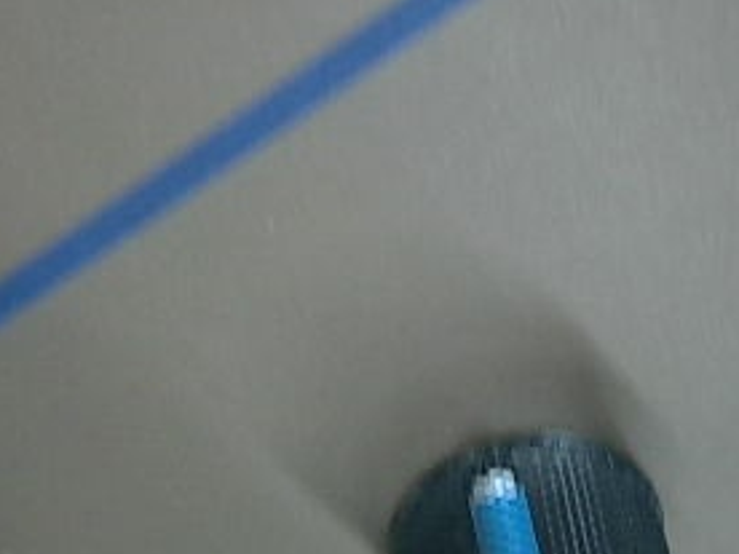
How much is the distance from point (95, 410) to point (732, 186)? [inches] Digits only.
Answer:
7.0
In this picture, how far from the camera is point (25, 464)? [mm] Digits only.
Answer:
354
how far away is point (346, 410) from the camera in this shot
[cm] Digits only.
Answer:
34.4
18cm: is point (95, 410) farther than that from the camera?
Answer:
Yes.
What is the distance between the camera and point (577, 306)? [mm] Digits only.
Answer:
325
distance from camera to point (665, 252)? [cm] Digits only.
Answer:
31.6
